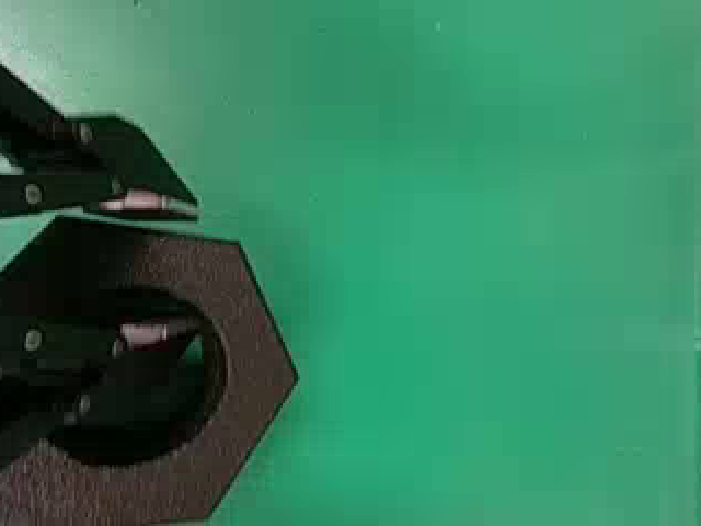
Tell me the distance from the viewpoint to point <329, 123>. I need it in cm.

25.3 centimeters.

How far does point <316, 307> lie from the point of view of this shot, in cm?

24.1 centimeters.

What's the distance between point <274, 99> and point <605, 141>, in cm?

23.9 centimeters.

